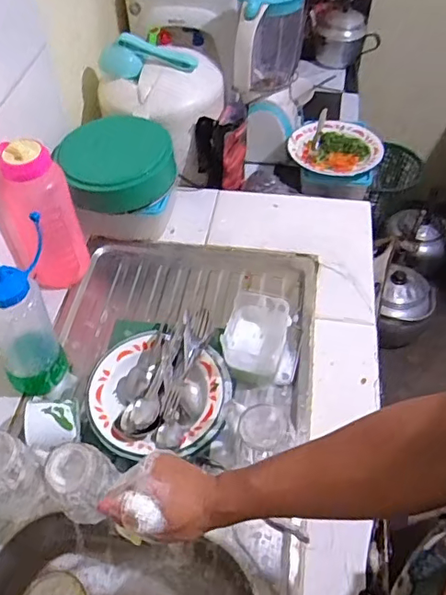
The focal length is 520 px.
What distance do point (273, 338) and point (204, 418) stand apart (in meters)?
0.161

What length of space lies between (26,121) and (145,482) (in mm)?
839

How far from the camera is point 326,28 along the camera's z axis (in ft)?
4.917

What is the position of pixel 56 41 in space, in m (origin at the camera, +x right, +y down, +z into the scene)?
(-0.332, -0.504, 0.986)

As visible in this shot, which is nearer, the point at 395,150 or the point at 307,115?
the point at 307,115

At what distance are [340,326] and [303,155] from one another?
1.504 feet

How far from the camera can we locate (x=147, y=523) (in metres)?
0.495

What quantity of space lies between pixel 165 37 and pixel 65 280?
0.683 meters

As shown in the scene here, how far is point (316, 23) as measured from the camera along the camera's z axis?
155.3 centimetres

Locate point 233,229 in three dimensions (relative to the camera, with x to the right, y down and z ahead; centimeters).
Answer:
(1.4, -13.3, 100.9)

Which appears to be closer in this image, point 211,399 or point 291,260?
point 211,399

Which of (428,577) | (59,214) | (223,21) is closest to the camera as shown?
(428,577)

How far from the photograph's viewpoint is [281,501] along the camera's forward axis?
0.493 meters

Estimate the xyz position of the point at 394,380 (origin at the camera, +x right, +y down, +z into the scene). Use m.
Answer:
(0.547, 0.267, 1.751)

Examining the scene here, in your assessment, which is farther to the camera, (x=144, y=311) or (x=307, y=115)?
(x=307, y=115)

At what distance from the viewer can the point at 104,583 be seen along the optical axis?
73.6 cm

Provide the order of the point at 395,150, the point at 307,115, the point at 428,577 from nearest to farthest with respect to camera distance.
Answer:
the point at 428,577, the point at 307,115, the point at 395,150

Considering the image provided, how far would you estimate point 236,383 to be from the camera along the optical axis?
80.0 centimetres

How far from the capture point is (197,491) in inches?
20.63

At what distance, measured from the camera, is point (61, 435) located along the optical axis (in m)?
0.694

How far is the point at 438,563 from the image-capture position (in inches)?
20.06

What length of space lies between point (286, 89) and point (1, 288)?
82.2cm

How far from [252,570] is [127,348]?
35.7 cm
